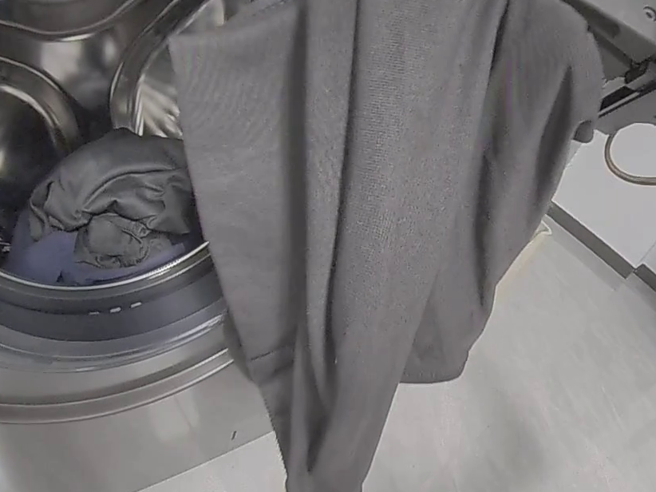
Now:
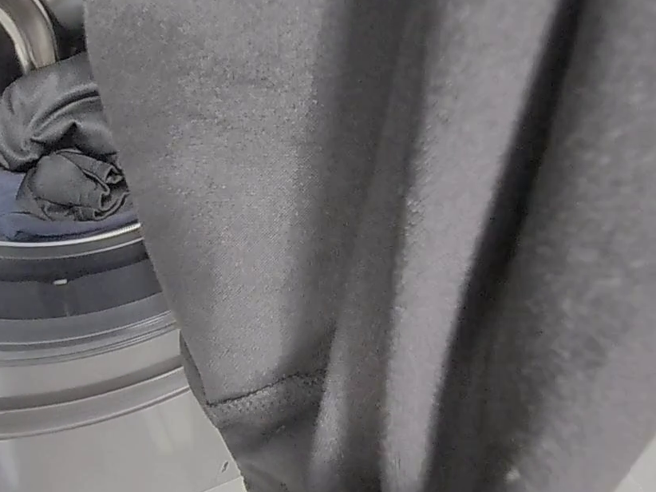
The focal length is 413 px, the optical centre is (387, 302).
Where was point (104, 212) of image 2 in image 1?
[141, 259]
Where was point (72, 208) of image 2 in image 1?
[118, 258]
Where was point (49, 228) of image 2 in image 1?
[103, 274]
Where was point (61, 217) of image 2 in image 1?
[111, 264]
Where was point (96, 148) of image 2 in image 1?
[132, 214]
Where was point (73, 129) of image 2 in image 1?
[114, 203]
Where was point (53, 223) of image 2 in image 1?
[106, 269]
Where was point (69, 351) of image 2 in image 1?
[134, 357]
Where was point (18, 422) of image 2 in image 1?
[96, 407]
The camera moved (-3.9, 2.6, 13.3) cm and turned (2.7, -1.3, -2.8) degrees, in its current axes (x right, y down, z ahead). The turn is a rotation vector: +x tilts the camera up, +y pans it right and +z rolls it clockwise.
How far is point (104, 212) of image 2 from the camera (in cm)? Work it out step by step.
Match in image 1: (141, 259)
Lens distortion: too large to triangulate
Depth: about 25.5 cm
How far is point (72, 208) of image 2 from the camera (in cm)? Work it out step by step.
Match in image 1: (118, 258)
Lens distortion: too large to triangulate
Depth: about 24.5 cm
